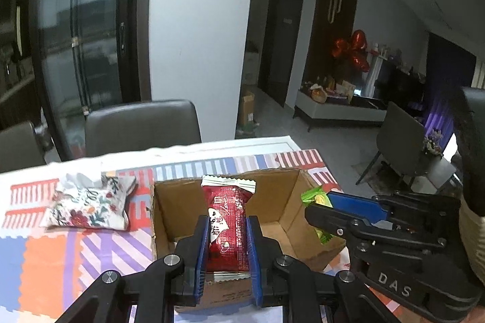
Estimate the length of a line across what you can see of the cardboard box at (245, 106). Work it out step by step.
True size ~ 28.0 cm
Edges: (245, 126), (246, 90)
Apparent size = sqrt((246 - 245)**2 + (126 - 90)**2) = 36 px
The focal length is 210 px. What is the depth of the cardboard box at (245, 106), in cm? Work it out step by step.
Distance from the camera = focal length * true size / apparent size = 210 * 28.0 / 36 = 163.3 cm
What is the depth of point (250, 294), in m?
0.251
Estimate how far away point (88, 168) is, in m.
0.342
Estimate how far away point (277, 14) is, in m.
2.458
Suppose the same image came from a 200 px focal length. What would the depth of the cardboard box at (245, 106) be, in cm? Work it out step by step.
Distance from the camera = focal length * true size / apparent size = 200 * 28.0 / 36 = 155.6 cm
